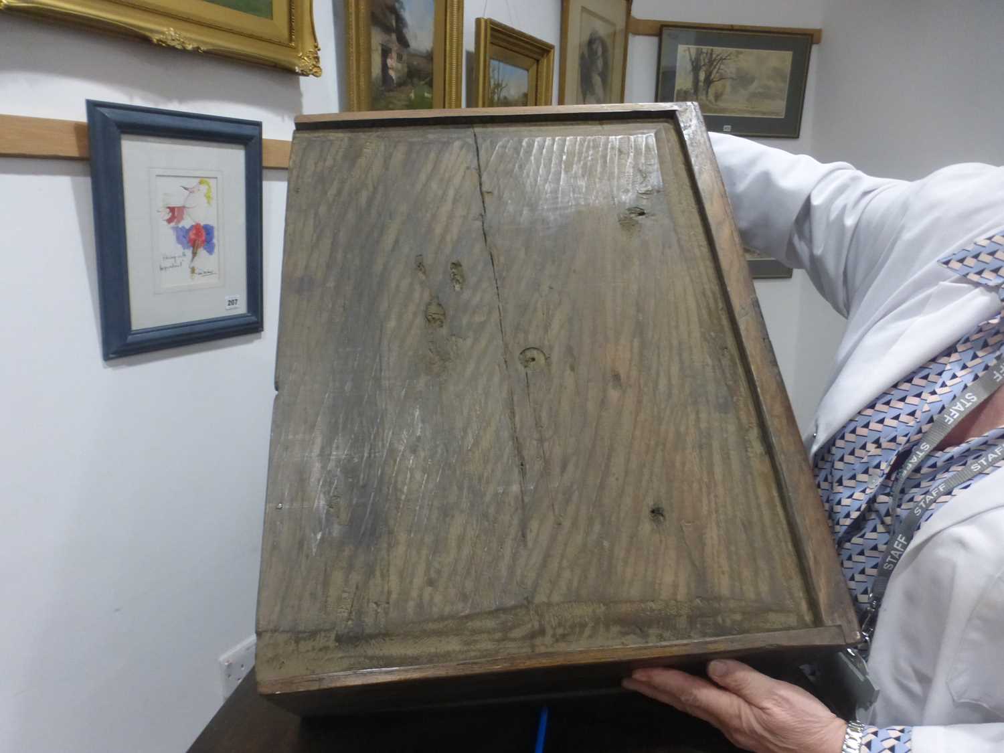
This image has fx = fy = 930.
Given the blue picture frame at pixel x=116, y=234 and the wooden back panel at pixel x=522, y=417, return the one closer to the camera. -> the wooden back panel
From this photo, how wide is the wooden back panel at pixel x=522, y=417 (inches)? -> about 20.4 in
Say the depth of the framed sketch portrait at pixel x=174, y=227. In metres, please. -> about 1.529 m
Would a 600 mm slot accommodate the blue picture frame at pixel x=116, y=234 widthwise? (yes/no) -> yes
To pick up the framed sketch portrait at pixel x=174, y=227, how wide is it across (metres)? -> about 0.271 m
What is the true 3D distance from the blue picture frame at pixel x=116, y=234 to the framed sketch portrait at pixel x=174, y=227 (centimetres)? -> about 12.6 cm
